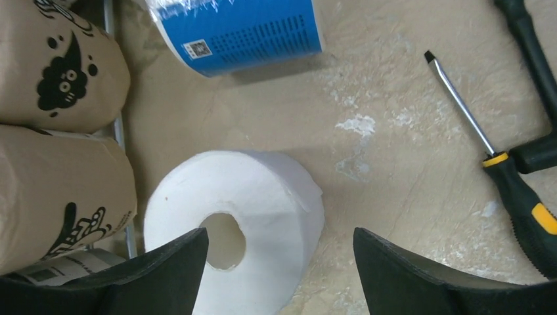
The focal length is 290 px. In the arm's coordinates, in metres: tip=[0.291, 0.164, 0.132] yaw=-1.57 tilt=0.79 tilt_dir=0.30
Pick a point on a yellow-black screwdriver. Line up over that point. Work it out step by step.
Yellow-black screwdriver: pixel (533, 219)
Going straight down, the gripper lands at: (289, 223)
Gap right in the picture ≈ 0.160 m
Gap up in the picture ≈ -0.006 m
Picture right, in the arm's axes = (cos(yaw), sin(yaw)) = (cos(-1.57), sin(-1.57)) = (0.001, -1.000)
Picture up, in the arm's axes = (-sin(yaw), cos(yaw)) = (1.000, 0.001)
Move = gap right · picture right + gap up · picture up = 0.160 · (0.001, -1.000) + (-0.006) · (1.000, 0.001) = (-0.006, -0.160) m
Target = tip + move = (0.291, 0.164) + (-0.006, -0.160) = (0.285, 0.004) m
Length of the move = √((-0.006)² + (-0.160)²) = 0.160 m
Lined up before the move (within 0.02 m)? 0.160 ≥ 0.02, so no
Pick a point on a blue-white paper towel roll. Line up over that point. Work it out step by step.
Blue-white paper towel roll: pixel (226, 36)
Going straight down, the gripper lands at: (289, 223)
Gap right in the picture ≈ -0.043 m
Gap up in the picture ≈ 0.119 m
Picture right, in the arm's axes = (cos(yaw), sin(yaw)) = (cos(-1.57), sin(-1.57)) = (0.001, -1.000)
Picture up, in the arm's axes = (-sin(yaw), cos(yaw)) = (1.000, 0.001)
Move = gap right · picture right + gap up · picture up = -0.043 · (0.001, -1.000) + 0.119 · (1.000, 0.001) = (0.119, 0.043) m
Target = tip + move = (0.291, 0.164) + (0.119, 0.043) = (0.410, 0.207) m
Length of the move = √(0.119² + 0.043²) = 0.127 m
Lined up before the move (within 0.02 m)? 0.127 ≥ 0.02, so no
